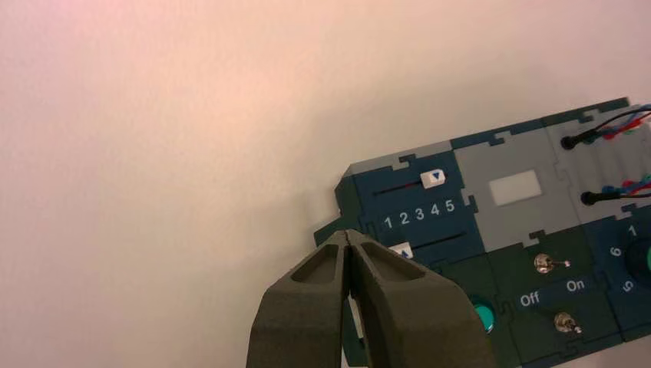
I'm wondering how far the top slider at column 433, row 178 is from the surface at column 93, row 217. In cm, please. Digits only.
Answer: 36.0
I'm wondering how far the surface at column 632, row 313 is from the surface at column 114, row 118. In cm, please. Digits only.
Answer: 56.5
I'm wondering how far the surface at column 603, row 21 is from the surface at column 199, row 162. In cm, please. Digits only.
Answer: 56.3
